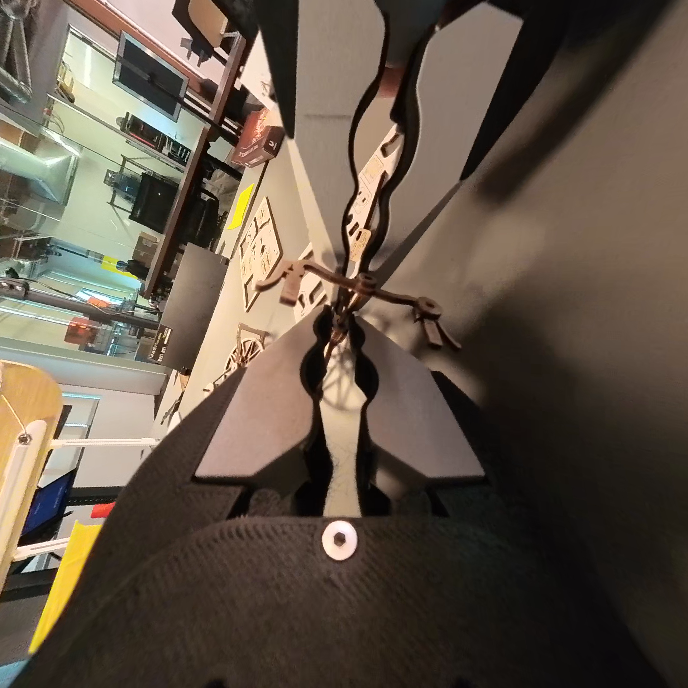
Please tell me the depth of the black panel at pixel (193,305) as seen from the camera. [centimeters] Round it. 58
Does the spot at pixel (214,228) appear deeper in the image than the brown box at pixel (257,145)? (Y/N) Y
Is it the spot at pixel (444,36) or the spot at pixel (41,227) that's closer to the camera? spot at pixel (444,36)
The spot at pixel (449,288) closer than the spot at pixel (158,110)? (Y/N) Y
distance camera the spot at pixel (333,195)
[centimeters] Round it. 10
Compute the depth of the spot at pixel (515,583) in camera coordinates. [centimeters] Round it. 5
